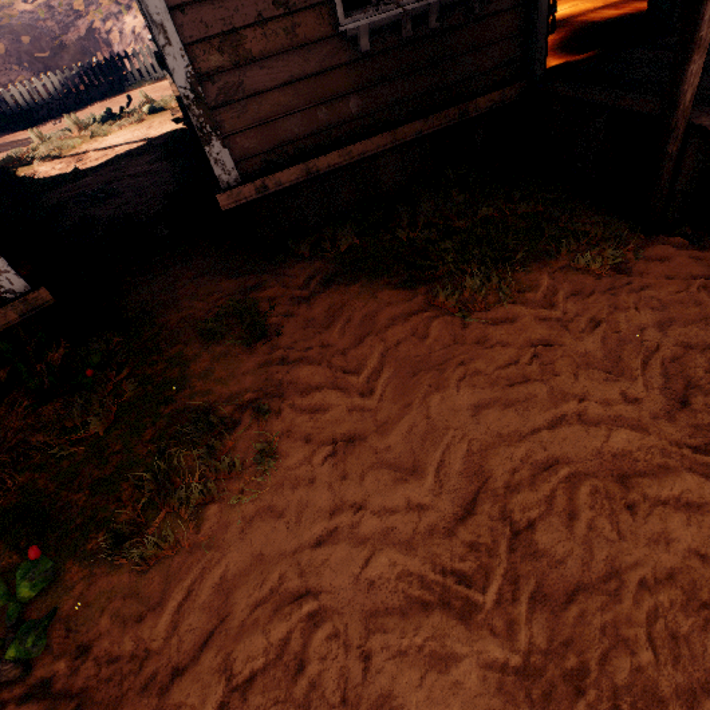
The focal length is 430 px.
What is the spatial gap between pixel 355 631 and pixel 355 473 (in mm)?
715

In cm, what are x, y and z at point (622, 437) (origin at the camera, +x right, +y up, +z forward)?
(141, -43, 225)

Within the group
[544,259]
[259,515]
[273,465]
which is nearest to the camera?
[259,515]

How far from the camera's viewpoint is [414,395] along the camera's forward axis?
2631 mm

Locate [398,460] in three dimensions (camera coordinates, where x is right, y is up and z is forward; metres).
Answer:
(0.24, -0.58, 2.38)

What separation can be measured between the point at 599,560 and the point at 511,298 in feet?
5.75

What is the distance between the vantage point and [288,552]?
2159 mm

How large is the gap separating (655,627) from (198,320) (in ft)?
11.3

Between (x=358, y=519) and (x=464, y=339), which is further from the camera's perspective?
(x=464, y=339)

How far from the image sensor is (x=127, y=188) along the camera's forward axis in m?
6.87

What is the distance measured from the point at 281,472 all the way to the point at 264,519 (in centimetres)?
27

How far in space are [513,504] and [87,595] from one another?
218cm

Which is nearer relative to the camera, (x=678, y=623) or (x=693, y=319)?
(x=678, y=623)

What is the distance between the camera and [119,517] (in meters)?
2.52

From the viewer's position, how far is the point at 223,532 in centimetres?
230

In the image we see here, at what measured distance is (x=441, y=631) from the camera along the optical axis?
72.3 inches

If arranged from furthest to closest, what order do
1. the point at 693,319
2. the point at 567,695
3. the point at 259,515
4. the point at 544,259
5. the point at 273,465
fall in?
1. the point at 544,259
2. the point at 693,319
3. the point at 273,465
4. the point at 259,515
5. the point at 567,695

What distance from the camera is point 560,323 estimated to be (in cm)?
282

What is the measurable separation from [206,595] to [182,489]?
0.57 m

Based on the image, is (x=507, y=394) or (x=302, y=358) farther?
(x=302, y=358)

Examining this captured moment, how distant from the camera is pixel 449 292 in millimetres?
3168

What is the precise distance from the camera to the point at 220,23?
3.03 m

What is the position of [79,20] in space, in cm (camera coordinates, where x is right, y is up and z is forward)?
(-1119, 1362, 1717)
